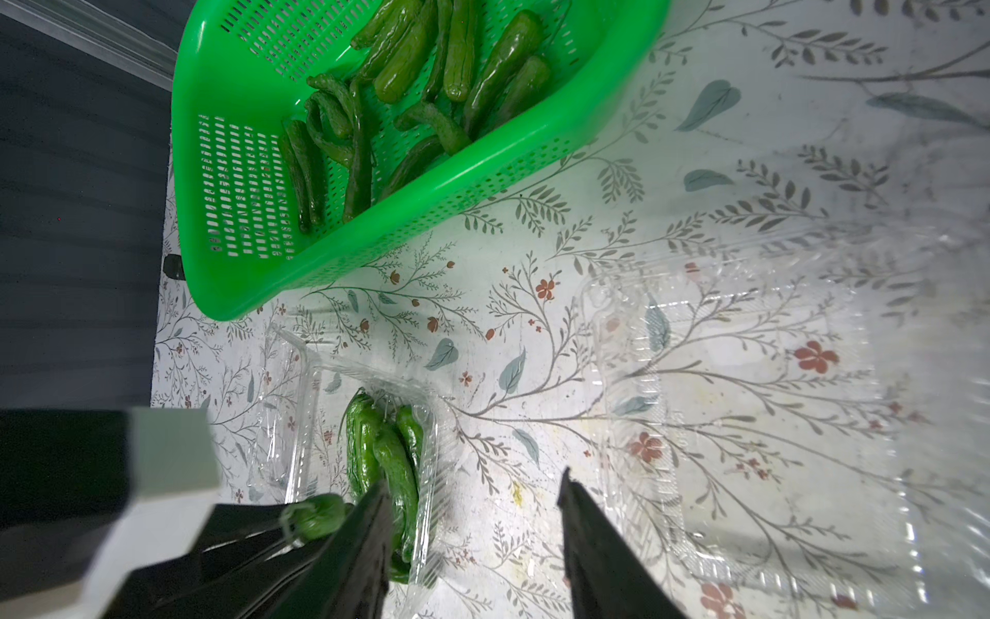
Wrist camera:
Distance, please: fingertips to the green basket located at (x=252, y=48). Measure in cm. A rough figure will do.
Approximately 43 cm.
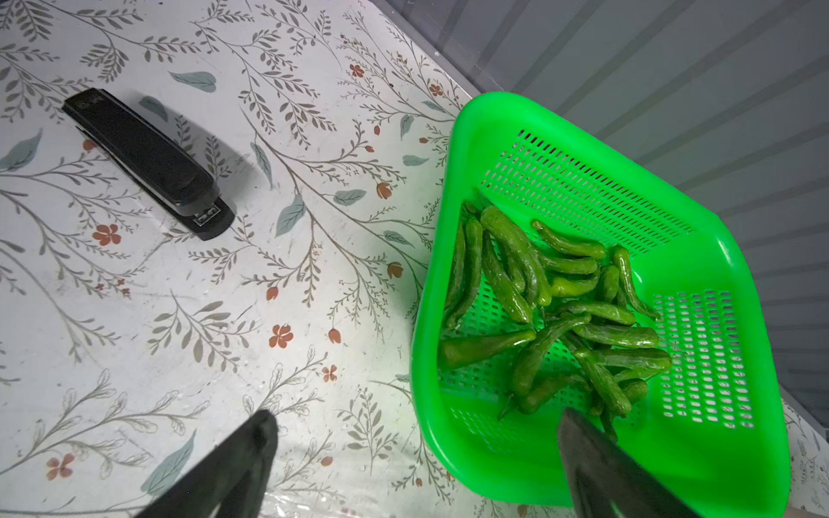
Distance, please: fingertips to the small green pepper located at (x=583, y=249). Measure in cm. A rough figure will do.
Approximately 31 cm.
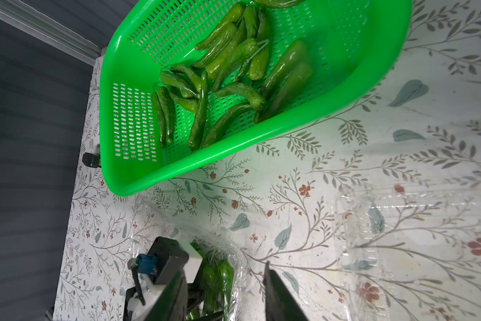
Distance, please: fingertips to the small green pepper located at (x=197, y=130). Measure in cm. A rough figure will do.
Approximately 24 cm.
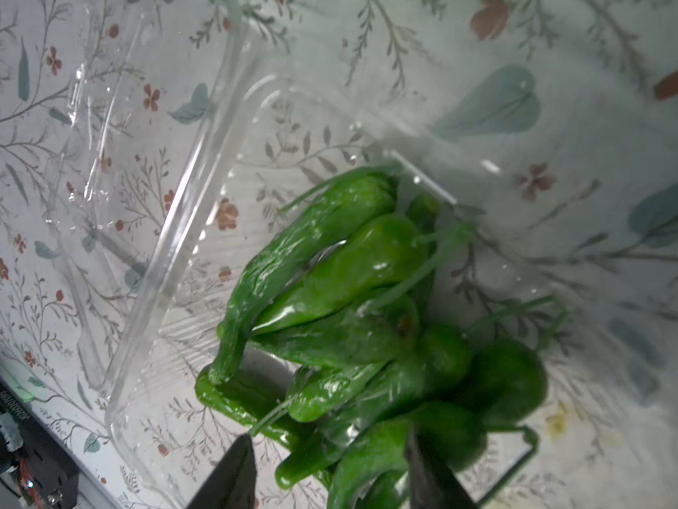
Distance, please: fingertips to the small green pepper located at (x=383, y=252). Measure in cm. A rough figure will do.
Approximately 6 cm.
